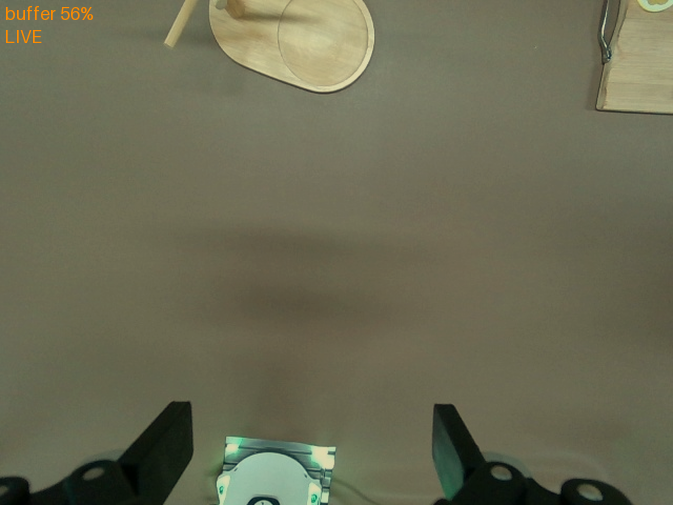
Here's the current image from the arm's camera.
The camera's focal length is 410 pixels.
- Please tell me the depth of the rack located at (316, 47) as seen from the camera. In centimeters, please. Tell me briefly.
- Looks like 54.4cm.
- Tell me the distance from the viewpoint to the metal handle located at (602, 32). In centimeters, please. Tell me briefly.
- 54.6cm or so.
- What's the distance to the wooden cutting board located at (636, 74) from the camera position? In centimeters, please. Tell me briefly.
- Estimated at 55.2cm.
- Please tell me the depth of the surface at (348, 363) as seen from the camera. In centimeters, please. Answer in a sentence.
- That's 68.7cm.
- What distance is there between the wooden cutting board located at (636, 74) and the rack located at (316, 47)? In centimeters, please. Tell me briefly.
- ~43.8cm
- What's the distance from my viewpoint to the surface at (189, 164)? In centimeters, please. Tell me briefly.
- 59.0cm or so.
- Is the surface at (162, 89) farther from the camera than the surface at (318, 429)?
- no
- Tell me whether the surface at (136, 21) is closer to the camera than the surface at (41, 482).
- yes
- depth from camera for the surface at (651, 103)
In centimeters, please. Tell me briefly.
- Close to 56.3cm.
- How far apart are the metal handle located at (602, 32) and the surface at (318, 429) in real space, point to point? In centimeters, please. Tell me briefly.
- 74.6cm
